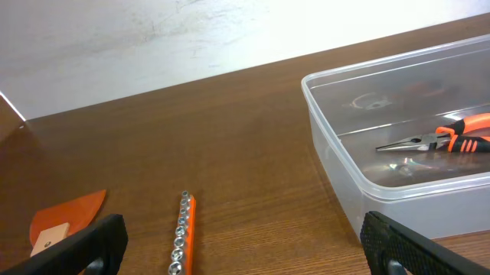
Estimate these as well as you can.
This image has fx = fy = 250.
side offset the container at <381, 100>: right by 17.5 cm
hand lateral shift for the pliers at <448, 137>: right by 24.1 cm
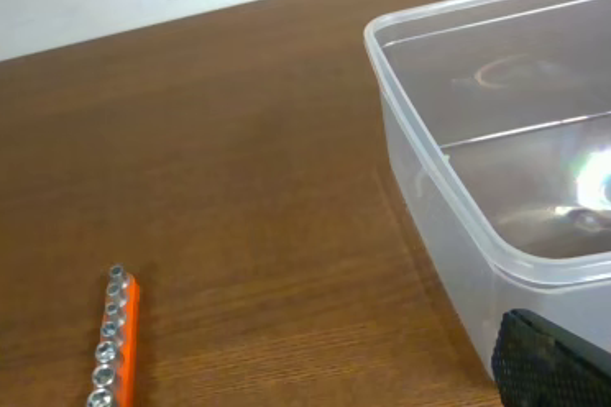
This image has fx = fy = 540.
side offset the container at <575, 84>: right by 20.2 cm
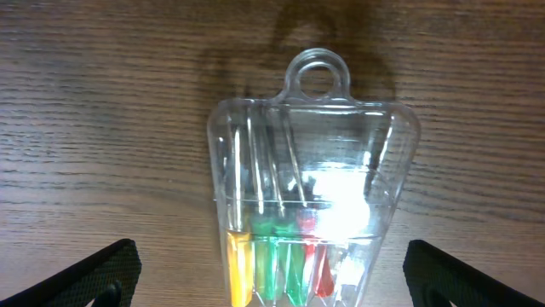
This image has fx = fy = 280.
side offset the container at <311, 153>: right by 1.7 cm
